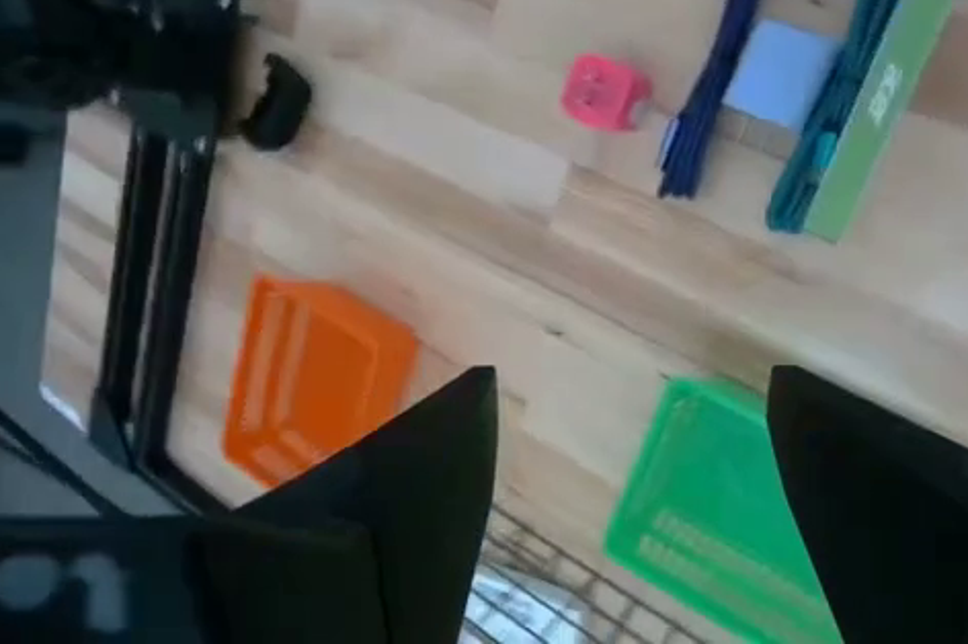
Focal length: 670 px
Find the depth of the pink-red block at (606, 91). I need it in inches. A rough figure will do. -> roughly 13 in
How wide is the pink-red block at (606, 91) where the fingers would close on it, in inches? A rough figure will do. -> roughly 2 in
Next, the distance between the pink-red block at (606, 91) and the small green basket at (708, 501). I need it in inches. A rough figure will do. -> roughly 9 in
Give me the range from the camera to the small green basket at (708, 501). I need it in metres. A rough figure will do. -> roughly 0.39 m
